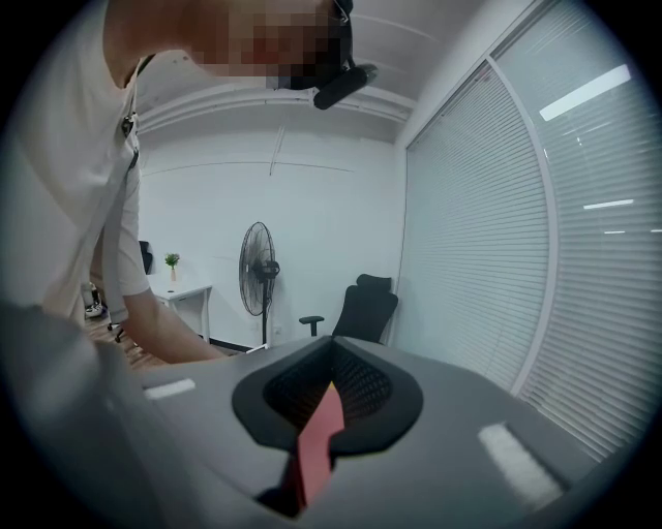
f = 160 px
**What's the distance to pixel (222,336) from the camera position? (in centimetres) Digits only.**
149.8

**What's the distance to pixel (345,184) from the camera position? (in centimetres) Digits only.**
151.4

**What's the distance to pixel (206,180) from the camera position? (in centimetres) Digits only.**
142.0

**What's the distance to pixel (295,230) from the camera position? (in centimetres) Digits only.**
151.0

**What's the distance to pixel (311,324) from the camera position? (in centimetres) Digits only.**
123.3

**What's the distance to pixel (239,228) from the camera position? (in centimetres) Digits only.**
147.6

